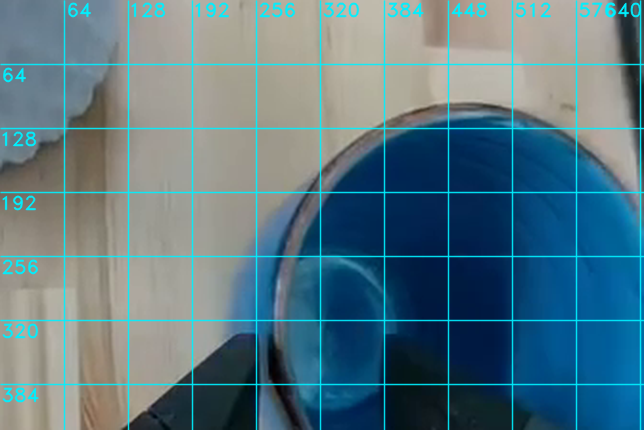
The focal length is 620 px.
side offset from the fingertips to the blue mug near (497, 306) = right: 5.0 cm
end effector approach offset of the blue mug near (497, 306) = 5.5 cm
